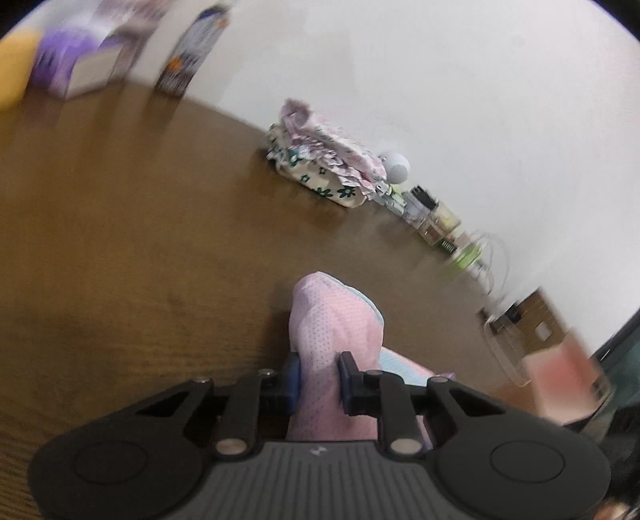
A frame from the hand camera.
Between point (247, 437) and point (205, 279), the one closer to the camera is point (247, 437).
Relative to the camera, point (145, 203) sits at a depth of 203 mm.
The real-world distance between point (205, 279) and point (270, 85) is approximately 510 mm.
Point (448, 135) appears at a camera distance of 683 mm.
